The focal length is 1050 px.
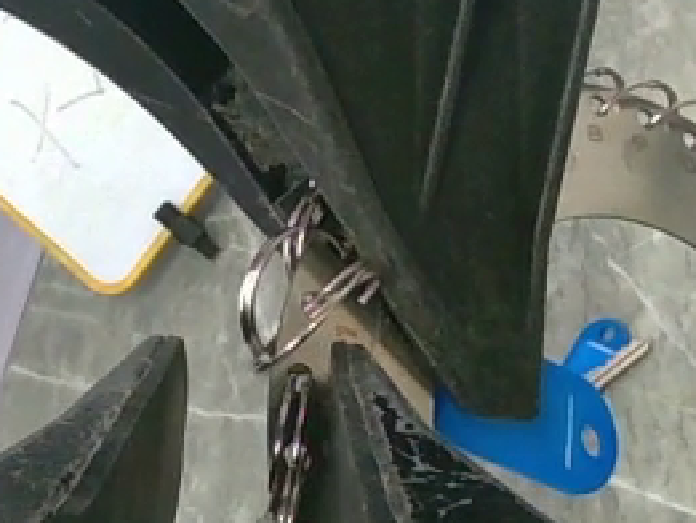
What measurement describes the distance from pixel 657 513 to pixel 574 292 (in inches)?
4.00

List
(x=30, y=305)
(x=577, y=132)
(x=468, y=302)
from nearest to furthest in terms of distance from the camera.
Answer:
1. (x=468, y=302)
2. (x=577, y=132)
3. (x=30, y=305)

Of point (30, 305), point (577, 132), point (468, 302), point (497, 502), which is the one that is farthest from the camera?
point (30, 305)

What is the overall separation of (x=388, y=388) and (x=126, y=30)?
2.98 inches

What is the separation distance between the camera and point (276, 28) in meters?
0.143

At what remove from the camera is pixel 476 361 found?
0.531 feet

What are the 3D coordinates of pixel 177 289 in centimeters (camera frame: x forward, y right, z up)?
(62.0, -10.2, -1.6)

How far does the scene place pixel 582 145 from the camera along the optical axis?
0.196 m

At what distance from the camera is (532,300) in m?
0.169

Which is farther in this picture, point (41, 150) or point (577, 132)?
point (41, 150)

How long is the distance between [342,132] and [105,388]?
0.052 meters

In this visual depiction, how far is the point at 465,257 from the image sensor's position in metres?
0.162

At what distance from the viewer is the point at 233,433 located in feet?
1.732

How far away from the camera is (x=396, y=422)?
0.110 meters

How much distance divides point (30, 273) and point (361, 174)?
662 mm

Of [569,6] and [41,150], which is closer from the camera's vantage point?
[569,6]

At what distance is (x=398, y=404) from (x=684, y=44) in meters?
0.389

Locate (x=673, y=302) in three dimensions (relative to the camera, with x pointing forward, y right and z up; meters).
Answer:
(0.405, 0.124, -0.016)

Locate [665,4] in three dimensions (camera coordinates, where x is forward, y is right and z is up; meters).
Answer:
(0.480, 0.144, 0.117)

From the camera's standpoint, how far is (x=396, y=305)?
16.0 centimetres

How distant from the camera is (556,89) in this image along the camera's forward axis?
17.1 centimetres
